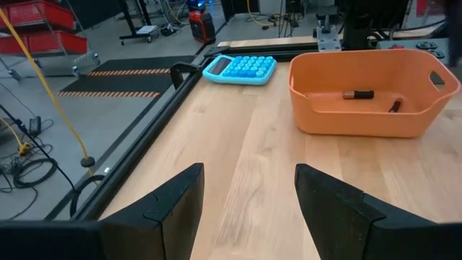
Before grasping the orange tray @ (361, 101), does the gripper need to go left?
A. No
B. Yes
A.
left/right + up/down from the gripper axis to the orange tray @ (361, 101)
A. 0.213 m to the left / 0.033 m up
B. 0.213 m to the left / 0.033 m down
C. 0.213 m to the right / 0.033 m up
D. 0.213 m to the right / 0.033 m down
D.
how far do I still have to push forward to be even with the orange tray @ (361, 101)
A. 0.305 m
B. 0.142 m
A.
